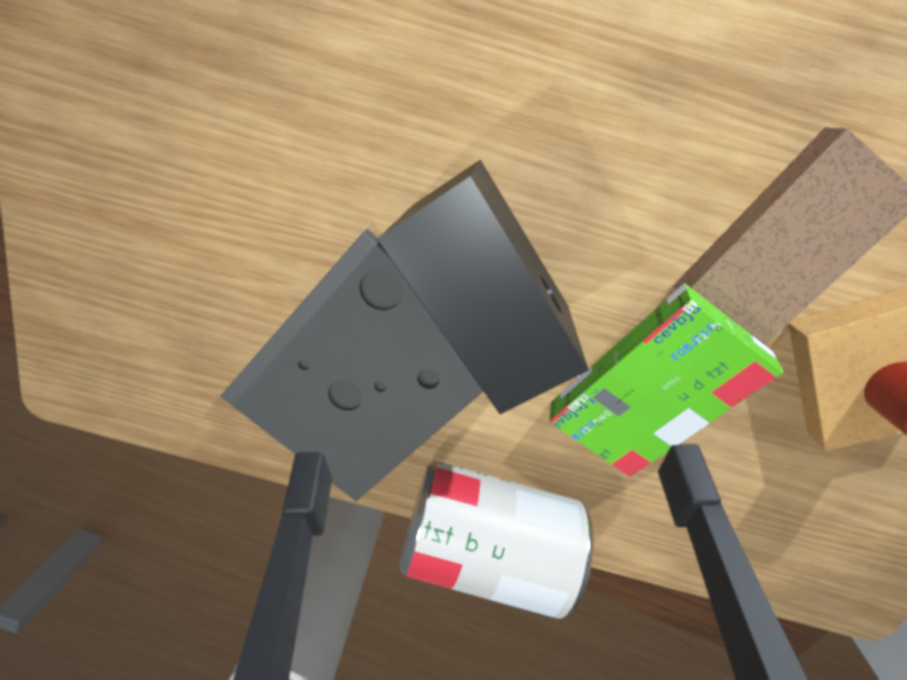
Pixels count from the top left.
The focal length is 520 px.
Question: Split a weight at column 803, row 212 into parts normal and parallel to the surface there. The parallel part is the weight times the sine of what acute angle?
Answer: about 0 degrees

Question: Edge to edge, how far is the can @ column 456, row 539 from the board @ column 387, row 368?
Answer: about 1.3 cm

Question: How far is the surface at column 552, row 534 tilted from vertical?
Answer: about 31 degrees

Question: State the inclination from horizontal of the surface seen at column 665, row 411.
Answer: about 11 degrees

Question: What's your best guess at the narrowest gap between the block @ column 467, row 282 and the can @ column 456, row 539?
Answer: about 8.3 cm

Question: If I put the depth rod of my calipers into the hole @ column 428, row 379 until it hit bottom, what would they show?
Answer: about 0.6 cm

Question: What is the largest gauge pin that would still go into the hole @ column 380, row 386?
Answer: about 0.8 cm

